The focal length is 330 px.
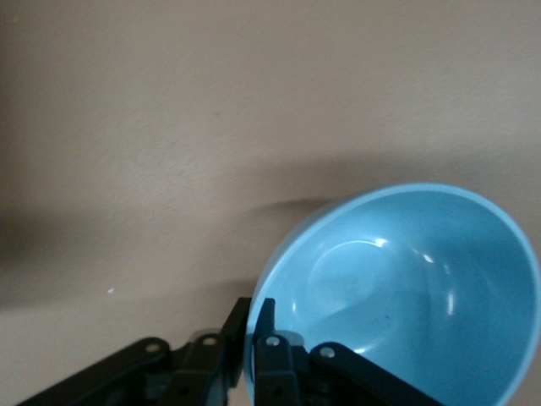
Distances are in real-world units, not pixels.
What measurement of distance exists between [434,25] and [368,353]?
0.19 metres

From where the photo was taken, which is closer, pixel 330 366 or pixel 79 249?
pixel 330 366

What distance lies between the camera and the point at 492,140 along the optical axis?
0.19 metres

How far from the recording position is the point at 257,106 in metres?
0.19

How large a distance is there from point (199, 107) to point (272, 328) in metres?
0.13

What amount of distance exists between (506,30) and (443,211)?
0.12 meters

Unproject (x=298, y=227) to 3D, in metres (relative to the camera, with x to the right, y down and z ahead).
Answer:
(0.012, 0.009, 0.151)

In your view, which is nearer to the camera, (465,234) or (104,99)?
(465,234)

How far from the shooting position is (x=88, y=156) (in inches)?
7.45

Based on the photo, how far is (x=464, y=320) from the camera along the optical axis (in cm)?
17.0

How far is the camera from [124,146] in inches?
7.43

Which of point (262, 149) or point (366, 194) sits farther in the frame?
point (262, 149)

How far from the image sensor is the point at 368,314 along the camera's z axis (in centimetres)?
18.8

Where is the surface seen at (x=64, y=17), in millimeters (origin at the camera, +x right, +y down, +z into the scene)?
(-117, -106, 182)

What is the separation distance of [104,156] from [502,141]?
231 millimetres

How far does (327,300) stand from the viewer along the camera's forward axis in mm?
186

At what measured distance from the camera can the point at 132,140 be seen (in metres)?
0.19

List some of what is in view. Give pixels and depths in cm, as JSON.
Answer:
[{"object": "blue bowl", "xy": [406, 288], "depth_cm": 18.5}]
